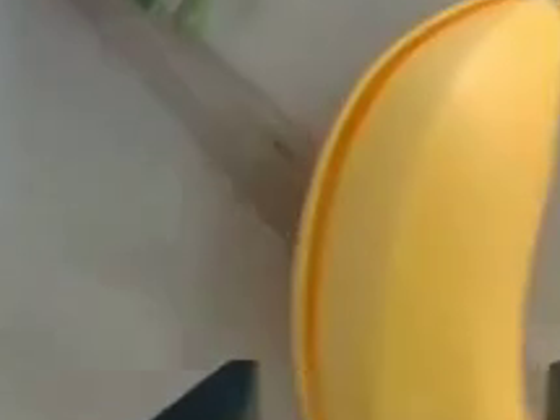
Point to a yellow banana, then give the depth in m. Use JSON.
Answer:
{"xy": [433, 277], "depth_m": 0.121}

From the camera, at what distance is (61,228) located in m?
0.15

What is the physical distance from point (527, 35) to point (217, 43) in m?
0.05

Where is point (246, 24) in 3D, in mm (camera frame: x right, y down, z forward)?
(-5, -30, 143)

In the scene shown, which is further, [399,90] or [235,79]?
[235,79]

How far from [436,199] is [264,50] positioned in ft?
0.14

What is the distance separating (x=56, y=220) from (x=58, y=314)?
1.7 cm

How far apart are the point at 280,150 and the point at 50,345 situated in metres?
0.05

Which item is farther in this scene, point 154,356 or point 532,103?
point 154,356

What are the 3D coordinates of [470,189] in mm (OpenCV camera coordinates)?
(27, -3, 119)

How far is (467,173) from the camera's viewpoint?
119mm

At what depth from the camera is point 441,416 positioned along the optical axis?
0.13m

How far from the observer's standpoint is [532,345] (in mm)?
146

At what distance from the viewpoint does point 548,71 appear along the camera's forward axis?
0.12m

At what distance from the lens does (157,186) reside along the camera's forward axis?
0.486ft

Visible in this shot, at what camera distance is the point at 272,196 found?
0.481 feet

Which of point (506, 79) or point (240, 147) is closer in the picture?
point (506, 79)

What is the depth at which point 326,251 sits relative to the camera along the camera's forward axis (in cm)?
12.4
